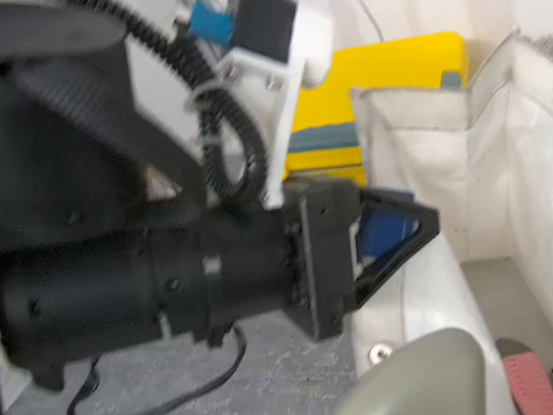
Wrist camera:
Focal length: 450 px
* **farthest of the surface at (91, 177) and the surface at (528, 0):** surface at (528, 0)
* **estimated 3D distance, the surface at (528, 0) to the surface at (199, 60) (cm):** 40.5
* **lens-to-surface at (199, 60) distance (cm):** 18.4
